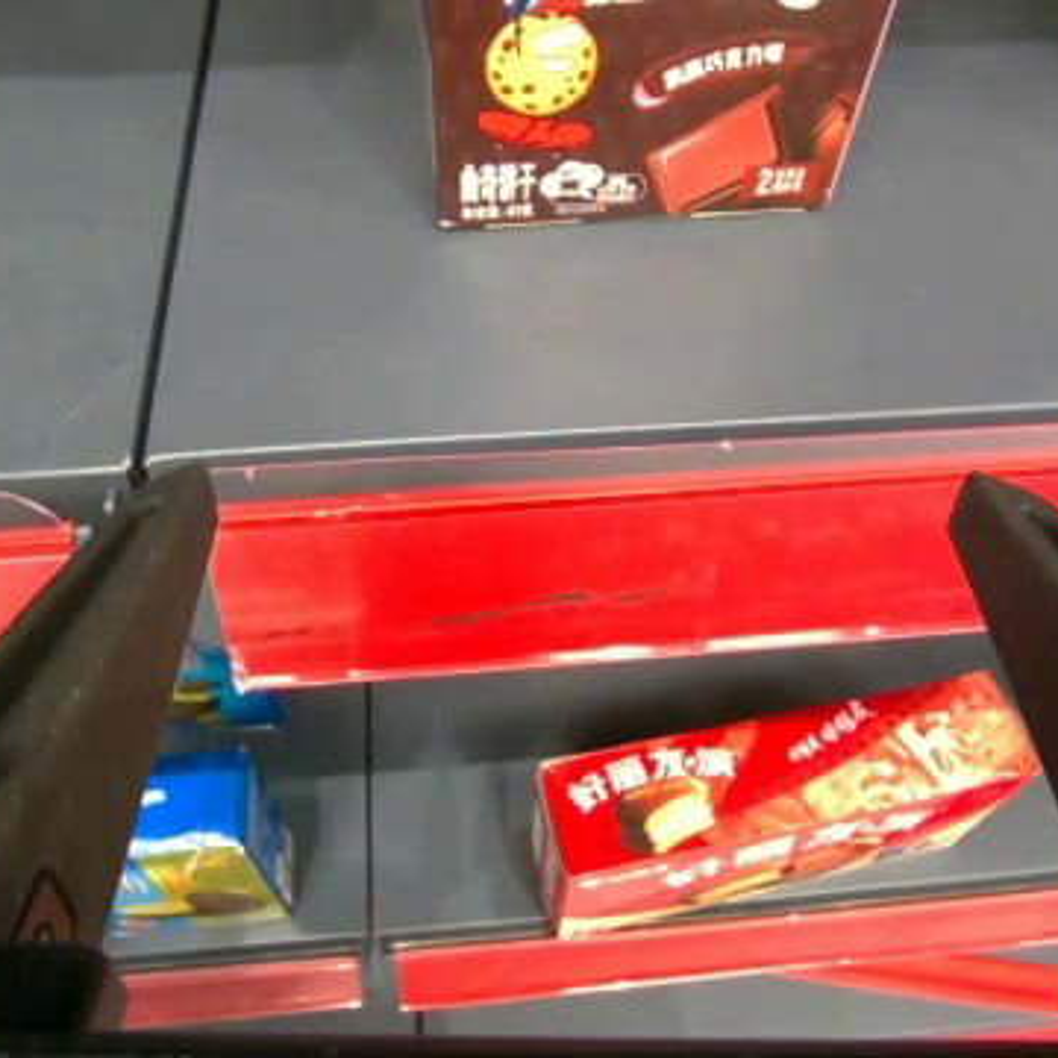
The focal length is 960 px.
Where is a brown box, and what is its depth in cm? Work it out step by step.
Location: (627, 107)
Edges: (436, 113), (856, 113)
Apparent size = 856 - 436 = 420 px
Real size ~ 8.7 cm
Depth = focal length * real size / apparent size = 960 * 8.7 / 420 = 19.9 cm
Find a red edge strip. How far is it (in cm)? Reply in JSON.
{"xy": [456, 974], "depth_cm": 50.6}
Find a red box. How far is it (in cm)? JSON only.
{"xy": [692, 818], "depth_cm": 44.1}
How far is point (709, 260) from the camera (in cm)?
20.8
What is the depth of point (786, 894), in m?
0.514
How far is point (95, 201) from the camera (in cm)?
21.6
